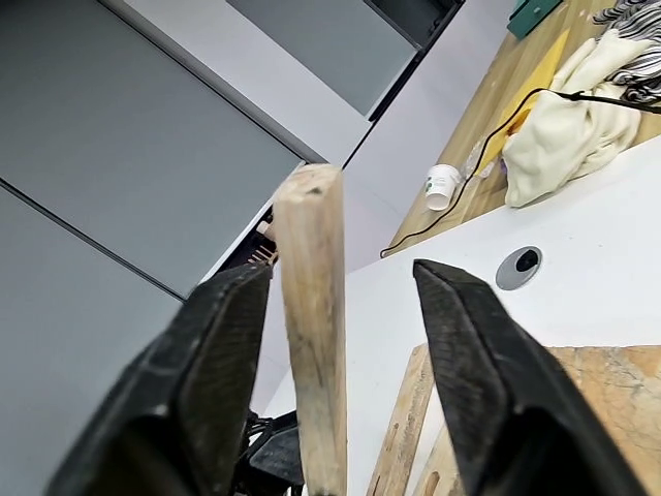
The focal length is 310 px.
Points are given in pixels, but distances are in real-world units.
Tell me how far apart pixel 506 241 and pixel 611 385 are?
245mm

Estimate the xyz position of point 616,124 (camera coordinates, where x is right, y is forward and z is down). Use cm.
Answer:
(30.4, 33.5, -14.7)

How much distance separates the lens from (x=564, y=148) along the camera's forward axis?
13.23 inches

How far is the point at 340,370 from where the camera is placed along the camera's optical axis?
10.3 cm

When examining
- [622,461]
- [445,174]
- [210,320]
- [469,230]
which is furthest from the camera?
[445,174]

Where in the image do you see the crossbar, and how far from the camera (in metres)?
(315, 331), 0.090 metres

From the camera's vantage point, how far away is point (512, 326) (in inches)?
2.49

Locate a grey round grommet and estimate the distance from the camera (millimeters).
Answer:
(517, 268), 354 millimeters

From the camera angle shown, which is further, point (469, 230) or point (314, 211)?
point (469, 230)

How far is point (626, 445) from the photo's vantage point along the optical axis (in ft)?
0.52

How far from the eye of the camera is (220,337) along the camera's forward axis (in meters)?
0.06

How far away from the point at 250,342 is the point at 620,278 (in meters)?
0.30

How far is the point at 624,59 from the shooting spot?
33.8 centimetres

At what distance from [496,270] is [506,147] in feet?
0.50

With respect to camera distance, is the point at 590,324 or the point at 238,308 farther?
the point at 590,324

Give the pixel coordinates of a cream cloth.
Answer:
(578, 115)

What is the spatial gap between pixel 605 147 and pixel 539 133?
7.0 cm

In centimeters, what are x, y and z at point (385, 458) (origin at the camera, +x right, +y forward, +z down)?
(5.3, 33.2, 20.9)

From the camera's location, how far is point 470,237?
48.5cm

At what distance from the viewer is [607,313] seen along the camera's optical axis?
0.24 metres
